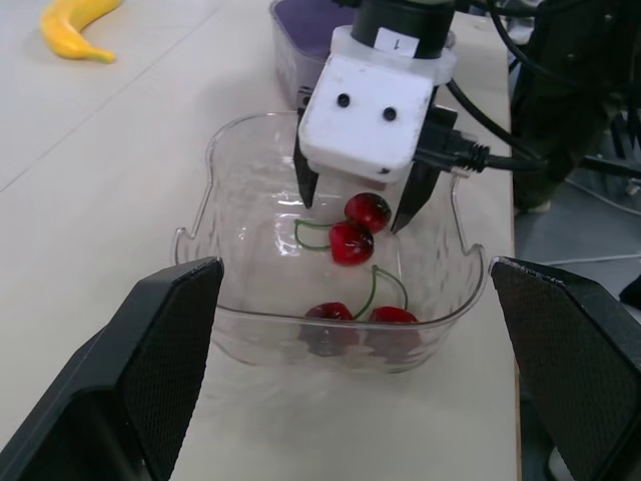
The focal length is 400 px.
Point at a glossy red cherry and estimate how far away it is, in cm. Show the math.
Location: (368, 209)
Opposite edges: (350, 199), (389, 222)
Apparent size = sqrt((389 - 350)^2 + (222 - 199)^2) = 45 px
Real size: about 3.1 cm
Depth = focal length * real size / apparent size = 400 * 3.1 / 45 = 27.6 cm
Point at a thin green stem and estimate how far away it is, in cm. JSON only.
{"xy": [296, 222], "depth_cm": 29.1}
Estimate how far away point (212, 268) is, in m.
0.092
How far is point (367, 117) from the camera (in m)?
0.152
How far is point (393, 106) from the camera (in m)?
0.154
